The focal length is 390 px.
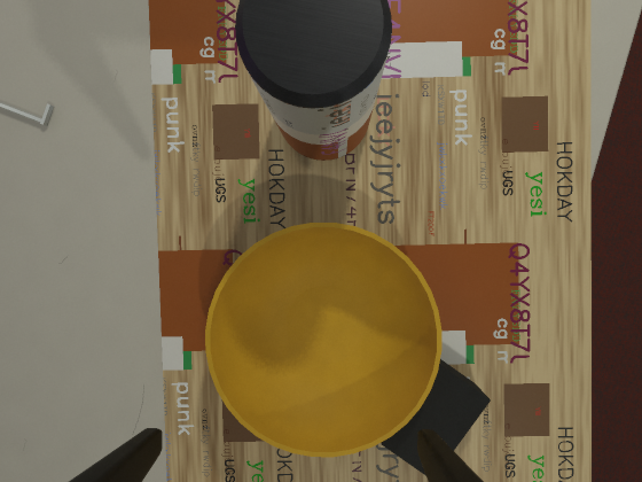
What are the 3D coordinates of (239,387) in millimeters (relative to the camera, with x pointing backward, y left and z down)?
(-255, 53, 96)

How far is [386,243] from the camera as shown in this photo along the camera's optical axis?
0.771 feet

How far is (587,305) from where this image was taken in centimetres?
27.6

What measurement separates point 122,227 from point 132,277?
0.037 metres

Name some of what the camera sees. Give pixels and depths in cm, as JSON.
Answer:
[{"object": "block", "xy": [440, 414], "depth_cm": 25.2}, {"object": "can", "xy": [315, 55], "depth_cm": 16.2}, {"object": "bowl", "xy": [323, 340], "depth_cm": 28.1}, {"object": "hex key", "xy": [26, 114], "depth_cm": 29.1}]

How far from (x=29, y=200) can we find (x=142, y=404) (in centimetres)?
17.2

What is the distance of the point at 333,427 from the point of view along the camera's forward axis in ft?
0.844

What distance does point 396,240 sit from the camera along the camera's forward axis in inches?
11.12

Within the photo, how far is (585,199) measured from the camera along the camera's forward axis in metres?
0.276

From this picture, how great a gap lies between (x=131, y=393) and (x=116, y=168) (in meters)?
0.167

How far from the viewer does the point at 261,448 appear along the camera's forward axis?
11.36 inches

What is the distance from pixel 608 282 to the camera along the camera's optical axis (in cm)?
115.6

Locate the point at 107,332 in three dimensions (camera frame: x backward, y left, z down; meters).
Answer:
(-0.294, 0.158, 0.068)

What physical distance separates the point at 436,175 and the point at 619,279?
121.6 cm

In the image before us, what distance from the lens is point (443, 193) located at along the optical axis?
11.04 inches
